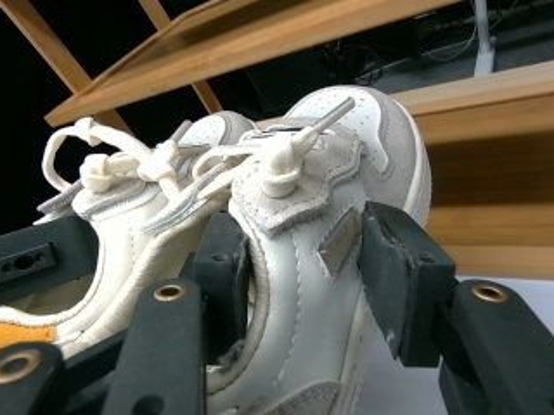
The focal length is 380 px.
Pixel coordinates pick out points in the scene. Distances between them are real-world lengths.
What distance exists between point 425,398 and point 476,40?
2.046m

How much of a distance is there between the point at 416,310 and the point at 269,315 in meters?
0.030

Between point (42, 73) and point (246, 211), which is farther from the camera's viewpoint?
point (42, 73)

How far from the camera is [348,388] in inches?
3.53

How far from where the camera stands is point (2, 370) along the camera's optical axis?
5.3 centimetres

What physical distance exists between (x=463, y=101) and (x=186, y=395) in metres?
0.426

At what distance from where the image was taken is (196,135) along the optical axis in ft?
0.520

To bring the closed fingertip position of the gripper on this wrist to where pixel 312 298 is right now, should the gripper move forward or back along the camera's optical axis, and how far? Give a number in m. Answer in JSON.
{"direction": "back", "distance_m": 0.026}

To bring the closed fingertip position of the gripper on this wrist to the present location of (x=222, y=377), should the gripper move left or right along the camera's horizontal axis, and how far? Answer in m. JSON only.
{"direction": "left", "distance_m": 0.019}

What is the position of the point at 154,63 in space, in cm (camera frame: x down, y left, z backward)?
(-11.4, 9.6, -29.5)

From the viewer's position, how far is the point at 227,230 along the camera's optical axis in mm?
86

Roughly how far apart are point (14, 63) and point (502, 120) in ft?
3.816

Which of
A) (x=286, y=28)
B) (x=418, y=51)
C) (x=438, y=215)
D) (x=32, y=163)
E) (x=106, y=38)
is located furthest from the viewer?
(x=418, y=51)

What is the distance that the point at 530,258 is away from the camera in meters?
0.241

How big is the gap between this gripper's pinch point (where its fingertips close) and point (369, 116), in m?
0.060

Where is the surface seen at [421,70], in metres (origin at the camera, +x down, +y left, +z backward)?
(-0.674, -0.707, -1.842)

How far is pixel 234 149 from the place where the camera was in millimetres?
118

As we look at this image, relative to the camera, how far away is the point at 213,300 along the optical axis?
0.074 metres

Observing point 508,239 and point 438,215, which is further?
point 438,215

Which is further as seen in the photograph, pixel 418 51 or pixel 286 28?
pixel 418 51

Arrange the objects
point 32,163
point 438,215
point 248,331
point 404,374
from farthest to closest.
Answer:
point 32,163
point 438,215
point 404,374
point 248,331

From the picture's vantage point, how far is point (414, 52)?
1.951m

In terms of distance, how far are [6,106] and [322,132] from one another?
3.839 ft

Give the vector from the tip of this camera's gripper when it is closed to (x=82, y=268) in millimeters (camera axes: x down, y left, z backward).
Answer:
(14, 73, -14)

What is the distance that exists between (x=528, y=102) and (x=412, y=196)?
31.1 centimetres

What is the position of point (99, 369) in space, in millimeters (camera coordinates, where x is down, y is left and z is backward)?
(28, 31, -64)

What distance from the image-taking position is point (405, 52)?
1985 millimetres
